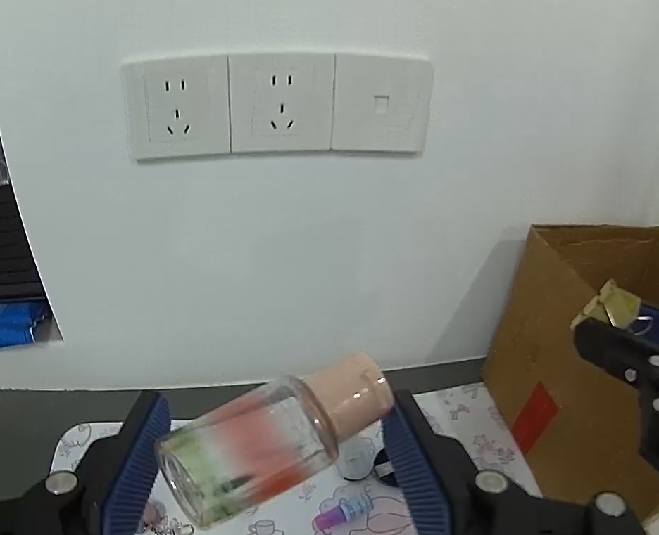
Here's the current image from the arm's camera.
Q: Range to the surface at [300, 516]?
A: 36.9 centimetres.
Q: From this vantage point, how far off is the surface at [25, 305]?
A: 41.9 centimetres.
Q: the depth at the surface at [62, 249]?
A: 36.2 centimetres.
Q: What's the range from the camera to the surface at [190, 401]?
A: 47.7 centimetres.
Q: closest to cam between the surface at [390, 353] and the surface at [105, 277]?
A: The surface at [105, 277].
